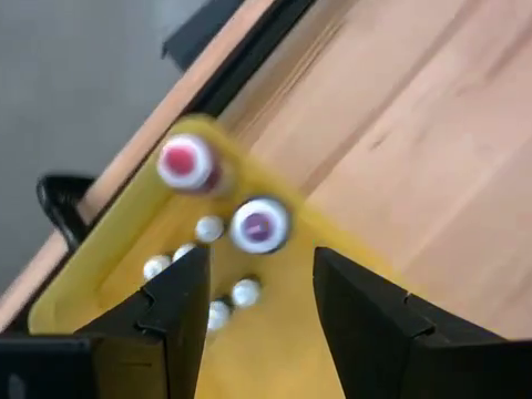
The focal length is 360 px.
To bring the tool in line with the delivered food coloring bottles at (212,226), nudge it left.
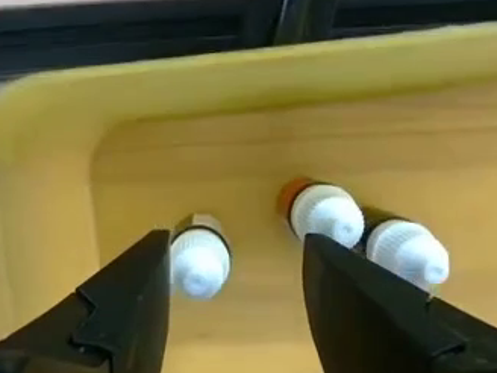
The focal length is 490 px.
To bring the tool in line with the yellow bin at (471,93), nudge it right.
